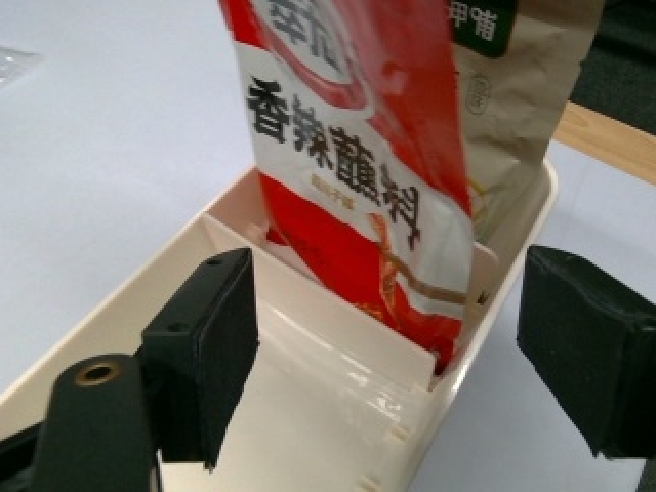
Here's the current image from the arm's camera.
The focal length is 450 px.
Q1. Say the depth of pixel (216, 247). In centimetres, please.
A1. Approximately 23.5 cm.

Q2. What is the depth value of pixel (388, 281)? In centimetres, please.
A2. Approximately 17.7 cm.

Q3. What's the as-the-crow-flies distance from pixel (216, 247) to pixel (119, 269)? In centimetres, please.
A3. Approximately 7.5 cm.

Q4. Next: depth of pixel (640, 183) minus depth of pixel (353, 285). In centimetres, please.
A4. Approximately 8.8 cm.

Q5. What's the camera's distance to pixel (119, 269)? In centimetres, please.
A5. Approximately 27.0 cm.

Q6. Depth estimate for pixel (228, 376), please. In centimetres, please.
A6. Approximately 8.2 cm.

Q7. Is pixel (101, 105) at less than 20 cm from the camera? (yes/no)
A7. No.

